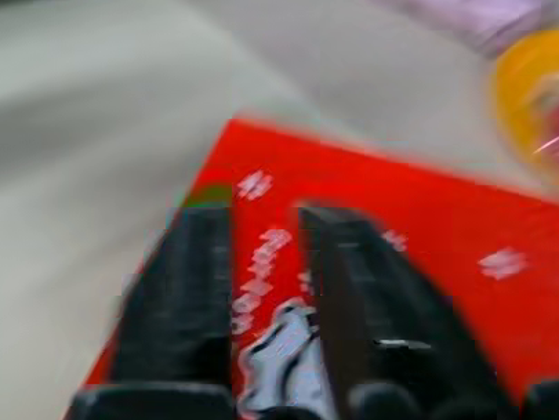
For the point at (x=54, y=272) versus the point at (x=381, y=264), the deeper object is the point at (x=54, y=272).
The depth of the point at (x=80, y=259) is 300 mm.
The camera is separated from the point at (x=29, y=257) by 298 mm.
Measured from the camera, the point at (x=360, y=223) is 93 mm away.
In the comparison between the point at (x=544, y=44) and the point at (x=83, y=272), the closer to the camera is the point at (x=83, y=272).
